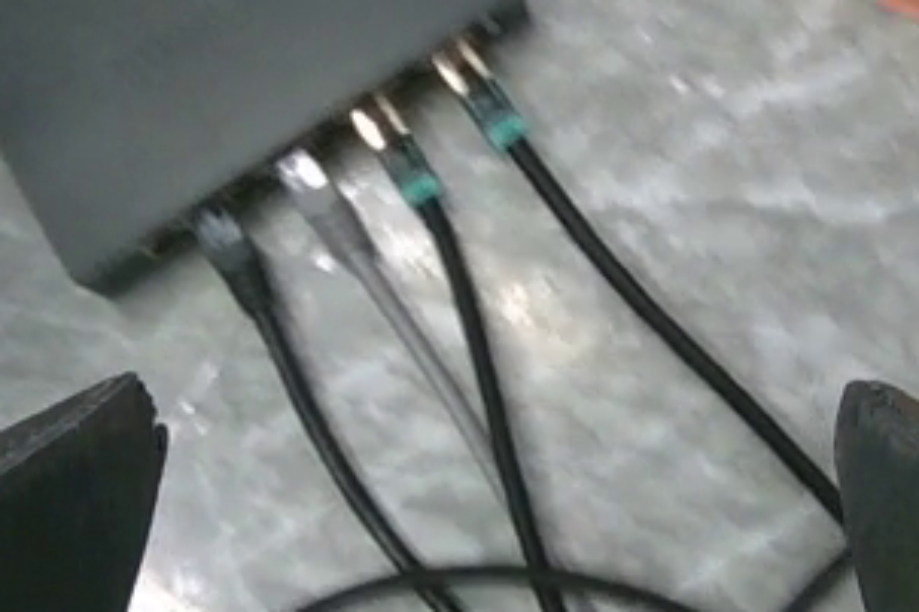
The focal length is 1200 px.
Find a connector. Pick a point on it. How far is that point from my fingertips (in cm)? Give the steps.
Where the fingertips would meet: pixel (491, 411), depth: about 14.9 cm
Connector: pixel (223, 239), depth: about 35.4 cm
Forward = object depth - fingertip depth = 35.4 - 14.9 = 20.5 cm
Right of the fingertips: about -8.7 cm
Down from the fingertips: about -2.5 cm
Straight-line distance = sqrt(forward^2 + right^2 + down^2) = sqrt(20.5^2 + (-8.7)^2 + (-2.5)^2) = 22.4 cm
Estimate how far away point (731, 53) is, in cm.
36.9
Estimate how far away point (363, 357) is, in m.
0.358
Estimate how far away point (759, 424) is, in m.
0.334
